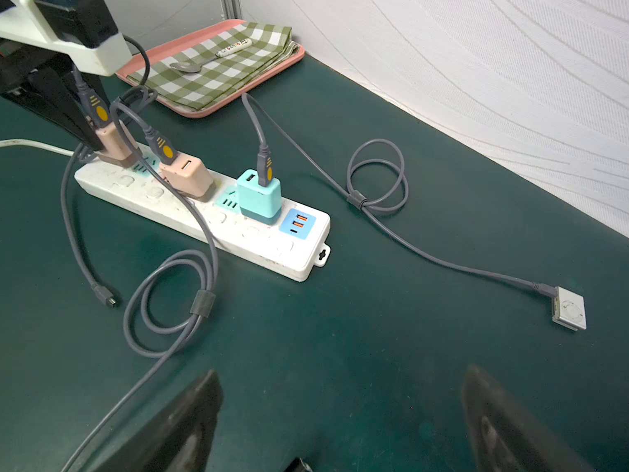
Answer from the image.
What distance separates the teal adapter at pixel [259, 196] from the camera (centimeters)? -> Approx. 29.4 cm.
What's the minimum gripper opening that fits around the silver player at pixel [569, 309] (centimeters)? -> Approx. 3.7 cm.
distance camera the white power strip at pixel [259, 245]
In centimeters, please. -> Approx. 30.8 cm.
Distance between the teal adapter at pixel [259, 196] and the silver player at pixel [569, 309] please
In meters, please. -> Approx. 0.367 m.
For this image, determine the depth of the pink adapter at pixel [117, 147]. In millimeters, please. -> Approx. 304 mm.
